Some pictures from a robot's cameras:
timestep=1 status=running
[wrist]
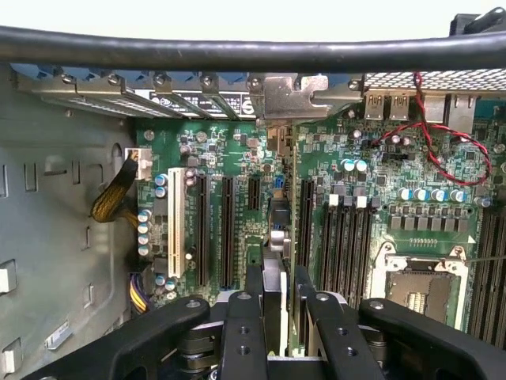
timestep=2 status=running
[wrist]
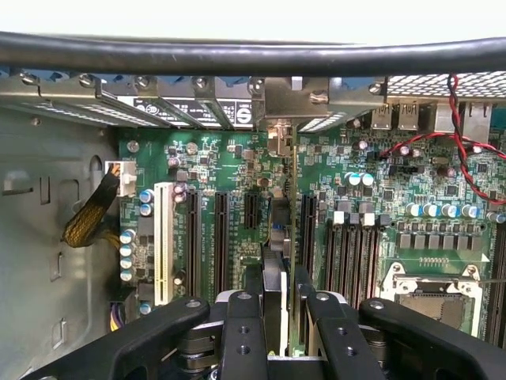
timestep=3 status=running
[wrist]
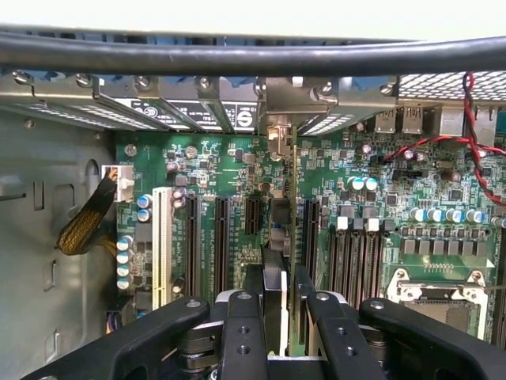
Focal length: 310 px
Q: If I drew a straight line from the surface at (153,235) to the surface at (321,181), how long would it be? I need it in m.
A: 0.120 meters
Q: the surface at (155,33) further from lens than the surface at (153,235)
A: no
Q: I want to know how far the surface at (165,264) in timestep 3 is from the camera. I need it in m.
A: 0.207 meters
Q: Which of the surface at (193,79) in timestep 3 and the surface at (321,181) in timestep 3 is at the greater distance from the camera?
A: the surface at (321,181) in timestep 3
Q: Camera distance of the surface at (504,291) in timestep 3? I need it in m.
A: 0.219 meters
